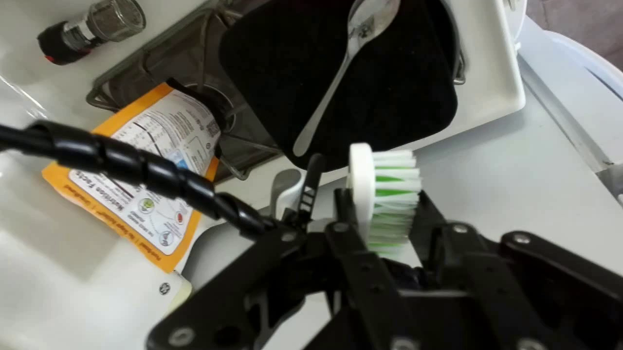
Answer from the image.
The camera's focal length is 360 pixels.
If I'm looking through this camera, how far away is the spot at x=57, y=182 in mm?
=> 292mm
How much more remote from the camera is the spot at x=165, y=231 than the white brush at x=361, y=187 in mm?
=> 202mm
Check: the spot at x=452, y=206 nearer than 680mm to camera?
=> yes
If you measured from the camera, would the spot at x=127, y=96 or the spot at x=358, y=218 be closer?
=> the spot at x=358, y=218
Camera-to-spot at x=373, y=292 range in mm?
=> 87mm
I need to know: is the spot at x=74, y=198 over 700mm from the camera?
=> no
